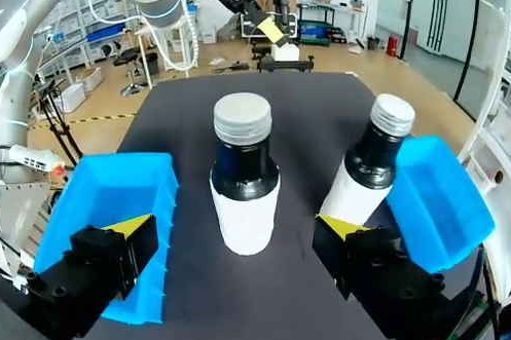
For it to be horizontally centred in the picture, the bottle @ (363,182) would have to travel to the left.
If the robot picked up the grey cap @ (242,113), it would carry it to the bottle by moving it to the right in the frame.
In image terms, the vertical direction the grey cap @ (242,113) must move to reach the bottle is down.
